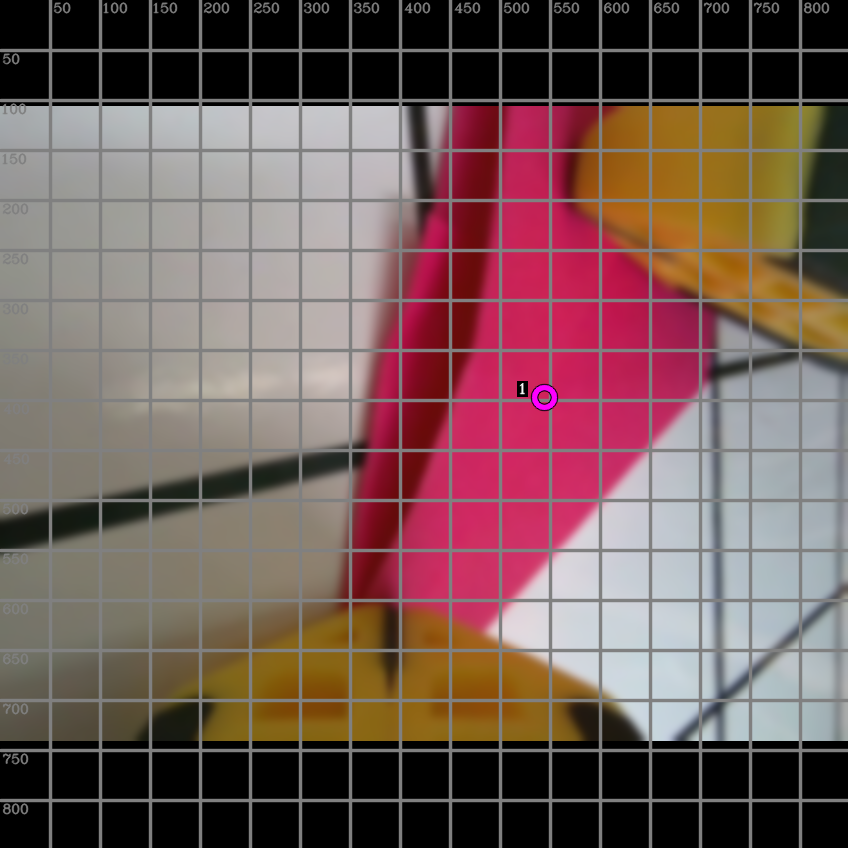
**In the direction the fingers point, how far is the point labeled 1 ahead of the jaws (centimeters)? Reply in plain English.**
The along-axis distance from the fingertips to the point labeled 1 works out to 3.6 cm.

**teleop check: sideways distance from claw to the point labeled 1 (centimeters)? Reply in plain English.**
Compared with the fingertips, the point labeled 1 sits off to the side by 3.1 cm to the right.

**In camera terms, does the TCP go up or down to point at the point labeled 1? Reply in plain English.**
To point straight at the point labeled 1, the robot's hand shifts in its camera picture up.

